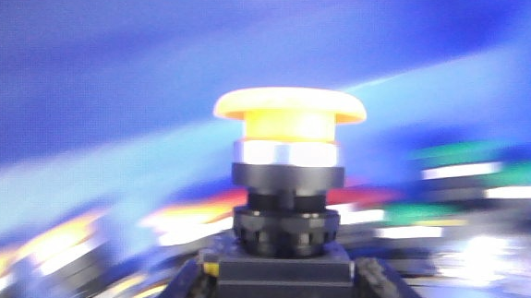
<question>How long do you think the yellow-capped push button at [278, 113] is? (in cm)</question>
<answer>3.6</answer>
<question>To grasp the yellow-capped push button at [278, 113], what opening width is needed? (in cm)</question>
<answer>1.2</answer>
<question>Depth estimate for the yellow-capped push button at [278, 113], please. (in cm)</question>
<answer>10.1</answer>
